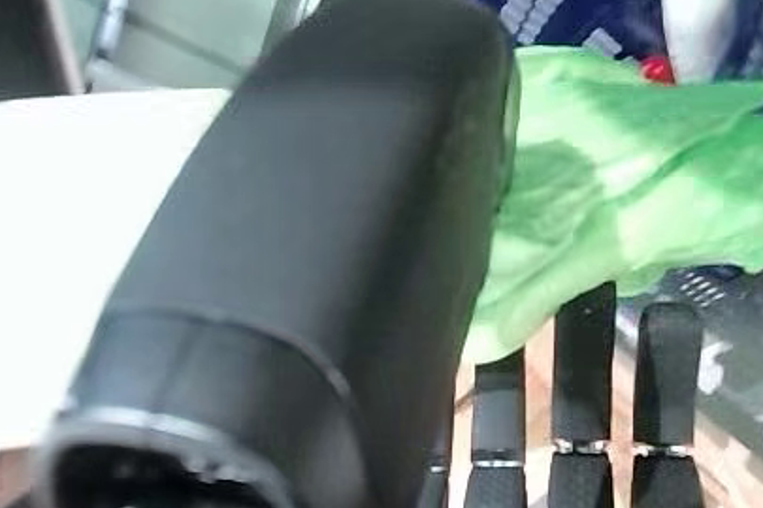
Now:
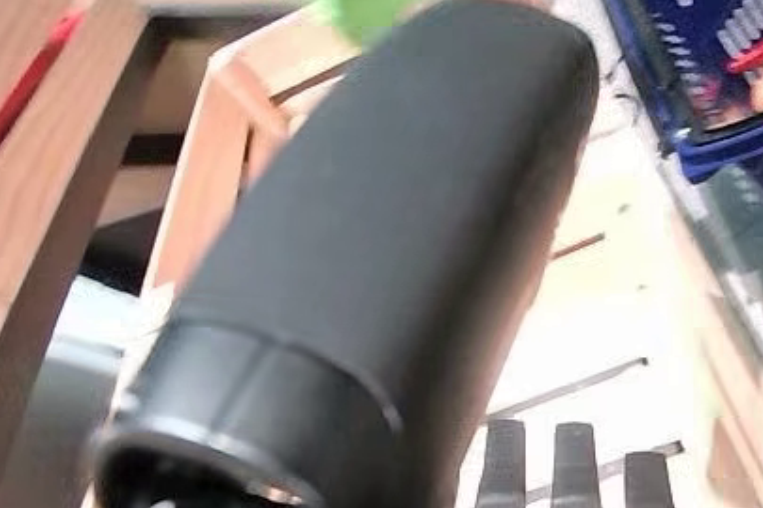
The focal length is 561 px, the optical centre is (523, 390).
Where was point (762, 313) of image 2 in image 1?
hidden
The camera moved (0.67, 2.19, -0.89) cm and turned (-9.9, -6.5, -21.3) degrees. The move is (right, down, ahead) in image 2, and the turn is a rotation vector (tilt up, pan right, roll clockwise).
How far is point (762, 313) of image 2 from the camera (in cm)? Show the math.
Same point in image 1: hidden, so can't triangulate
Estimated depth ≈ 76.8 cm
